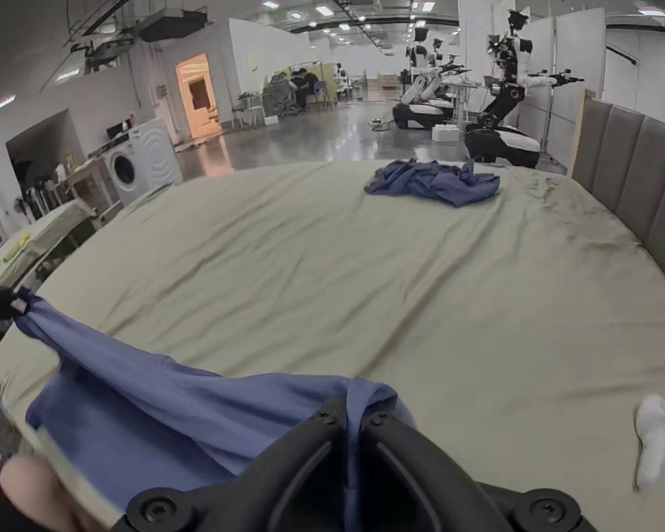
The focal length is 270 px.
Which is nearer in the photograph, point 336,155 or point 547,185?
point 547,185

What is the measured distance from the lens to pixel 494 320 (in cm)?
33.6

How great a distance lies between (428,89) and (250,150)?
283.4cm

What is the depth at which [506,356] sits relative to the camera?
28.8cm

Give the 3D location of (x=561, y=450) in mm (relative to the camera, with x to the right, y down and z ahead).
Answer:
(248, 197, 175)

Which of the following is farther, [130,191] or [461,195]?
[130,191]

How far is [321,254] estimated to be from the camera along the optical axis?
50.8 centimetres

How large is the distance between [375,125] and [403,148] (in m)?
1.303

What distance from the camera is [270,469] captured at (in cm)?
6.1

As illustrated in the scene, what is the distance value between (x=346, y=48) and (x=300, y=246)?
754.1 cm

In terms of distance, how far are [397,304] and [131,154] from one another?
9.950 feet

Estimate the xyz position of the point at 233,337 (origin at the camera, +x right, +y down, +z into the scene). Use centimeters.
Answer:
(-14.6, 10.1, 37.2)

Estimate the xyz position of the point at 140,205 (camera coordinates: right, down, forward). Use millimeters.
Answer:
(-870, -289, 1026)

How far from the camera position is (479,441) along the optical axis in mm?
215

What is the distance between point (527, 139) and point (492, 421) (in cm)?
260.6

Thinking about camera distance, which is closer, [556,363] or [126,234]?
[556,363]

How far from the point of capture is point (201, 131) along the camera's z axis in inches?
266.48

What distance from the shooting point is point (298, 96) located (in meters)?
6.138

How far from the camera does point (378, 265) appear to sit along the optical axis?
0.463 meters

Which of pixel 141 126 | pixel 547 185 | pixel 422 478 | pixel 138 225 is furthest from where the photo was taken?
pixel 141 126

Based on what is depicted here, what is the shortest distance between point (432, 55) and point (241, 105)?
4863 mm

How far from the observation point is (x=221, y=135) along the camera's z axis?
19.195 feet

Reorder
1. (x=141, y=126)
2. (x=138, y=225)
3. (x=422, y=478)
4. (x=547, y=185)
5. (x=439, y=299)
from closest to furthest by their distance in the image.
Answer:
(x=422, y=478) < (x=439, y=299) < (x=547, y=185) < (x=138, y=225) < (x=141, y=126)
